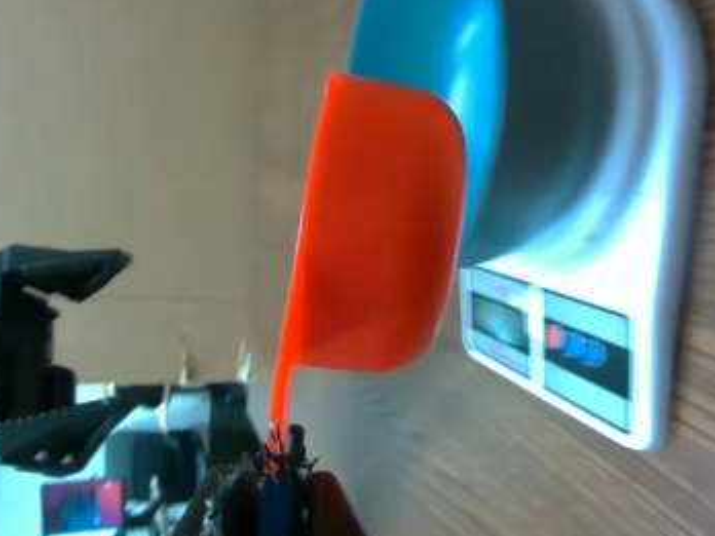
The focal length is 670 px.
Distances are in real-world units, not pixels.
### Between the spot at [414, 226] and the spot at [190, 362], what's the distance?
103.6 cm

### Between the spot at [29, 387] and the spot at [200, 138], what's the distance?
68.7 cm

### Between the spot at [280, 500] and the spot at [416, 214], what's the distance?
6.0 cm

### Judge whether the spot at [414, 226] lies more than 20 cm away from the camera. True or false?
False

